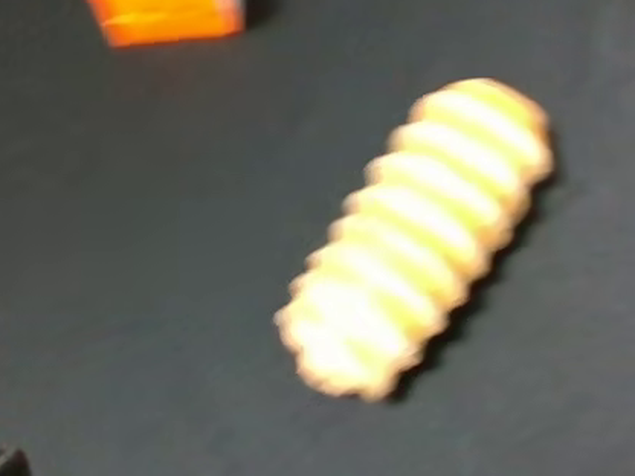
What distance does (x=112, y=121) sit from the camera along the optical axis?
45.8cm

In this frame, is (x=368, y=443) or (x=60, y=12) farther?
(x=60, y=12)

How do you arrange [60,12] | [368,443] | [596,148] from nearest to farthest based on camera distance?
[368,443]
[596,148]
[60,12]

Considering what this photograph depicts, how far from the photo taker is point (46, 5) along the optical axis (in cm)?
49.3

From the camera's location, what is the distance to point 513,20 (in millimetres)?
458

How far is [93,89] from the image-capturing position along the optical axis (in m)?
0.47

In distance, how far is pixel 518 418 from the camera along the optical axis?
0.37 metres

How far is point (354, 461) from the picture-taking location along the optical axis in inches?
14.61

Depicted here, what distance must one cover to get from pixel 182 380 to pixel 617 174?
0.21 m

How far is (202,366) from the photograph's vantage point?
396 mm

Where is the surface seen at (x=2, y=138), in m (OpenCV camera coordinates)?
(-0.150, -0.048, 0.460)

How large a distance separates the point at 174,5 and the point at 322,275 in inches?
6.60

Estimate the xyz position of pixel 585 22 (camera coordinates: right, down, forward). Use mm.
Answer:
(131, -106, 453)

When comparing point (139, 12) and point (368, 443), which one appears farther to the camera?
point (139, 12)

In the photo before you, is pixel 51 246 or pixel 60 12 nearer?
pixel 51 246

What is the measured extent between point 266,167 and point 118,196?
7.0 cm

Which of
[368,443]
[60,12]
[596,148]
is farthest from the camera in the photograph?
[60,12]

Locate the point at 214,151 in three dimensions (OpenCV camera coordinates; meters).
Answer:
(-0.048, -0.041, 0.444)

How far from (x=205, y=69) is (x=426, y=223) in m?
0.16

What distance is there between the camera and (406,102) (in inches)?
17.49

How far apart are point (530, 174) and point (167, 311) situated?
169 millimetres

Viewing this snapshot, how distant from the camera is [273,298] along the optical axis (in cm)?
40.7

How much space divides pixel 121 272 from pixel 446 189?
0.15 meters
